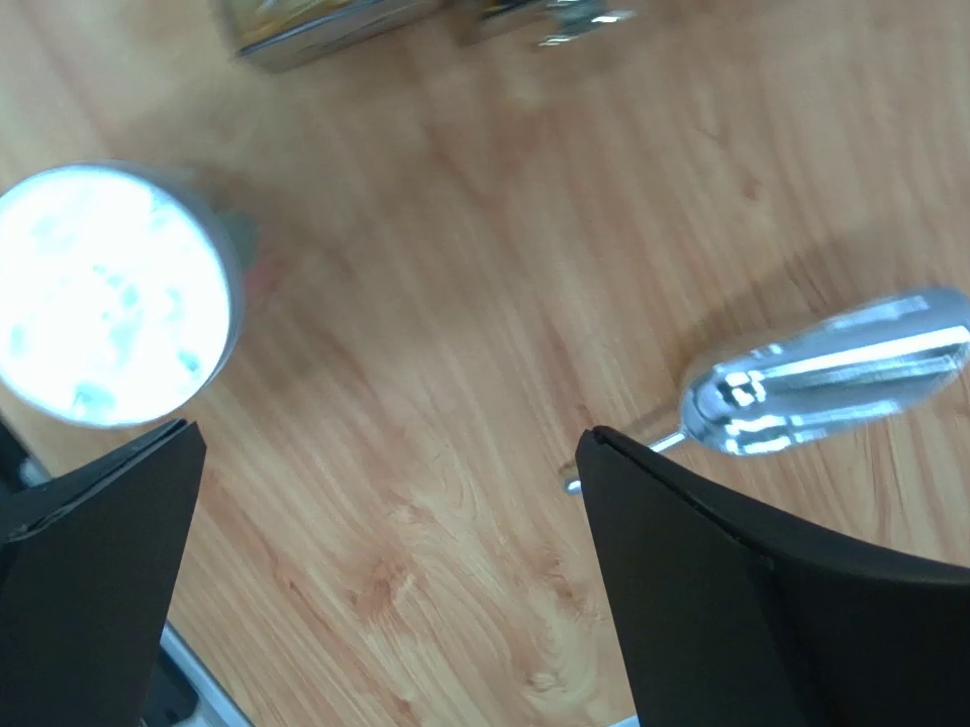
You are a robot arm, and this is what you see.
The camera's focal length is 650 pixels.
Prompt: Give the horizontal offset in the image from the fingertips to the scoop at [831, 372]. Report lengths in cm. Leave out the unit. Count right as positive.
Response: 20.4

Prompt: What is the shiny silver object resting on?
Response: The shiny silver object is resting on a wood-grain surface.

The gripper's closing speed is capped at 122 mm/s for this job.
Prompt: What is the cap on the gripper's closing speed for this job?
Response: The gripper's closing speed is capped at 122 mm/s.

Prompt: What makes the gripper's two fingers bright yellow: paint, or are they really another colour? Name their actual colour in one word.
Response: Black

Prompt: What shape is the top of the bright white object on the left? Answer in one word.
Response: Round

